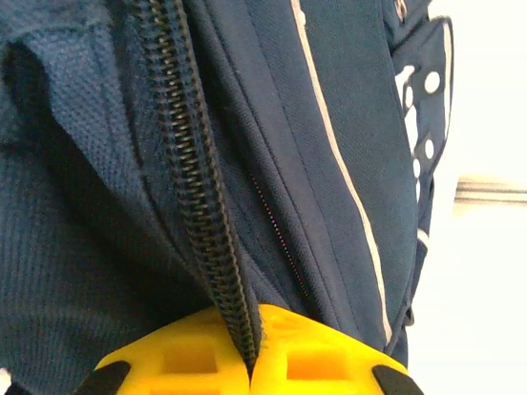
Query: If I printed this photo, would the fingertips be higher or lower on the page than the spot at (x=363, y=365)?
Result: Higher.
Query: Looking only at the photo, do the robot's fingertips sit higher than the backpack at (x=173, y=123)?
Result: No.
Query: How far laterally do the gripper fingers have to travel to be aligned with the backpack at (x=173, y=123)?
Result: 1.2 centimeters left.
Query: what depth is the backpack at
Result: 5.8 centimeters.
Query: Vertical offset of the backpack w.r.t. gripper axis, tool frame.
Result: 5.5 centimeters up.
